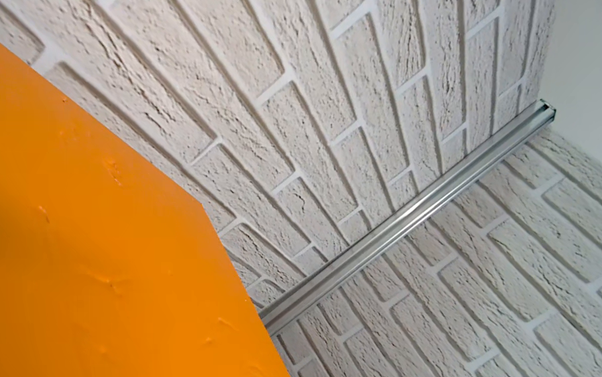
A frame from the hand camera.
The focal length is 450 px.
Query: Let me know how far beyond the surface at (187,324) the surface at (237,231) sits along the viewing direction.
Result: ~37.3 centimeters
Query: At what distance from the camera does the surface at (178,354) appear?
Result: ~19.9 centimeters
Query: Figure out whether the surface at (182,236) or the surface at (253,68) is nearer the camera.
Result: The surface at (182,236)
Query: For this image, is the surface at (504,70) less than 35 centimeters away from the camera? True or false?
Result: False
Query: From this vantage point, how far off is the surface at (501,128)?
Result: ~80.4 centimeters
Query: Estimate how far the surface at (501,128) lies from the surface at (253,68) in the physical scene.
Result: ~52.2 centimeters
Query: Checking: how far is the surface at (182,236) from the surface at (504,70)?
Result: ~54.6 centimeters
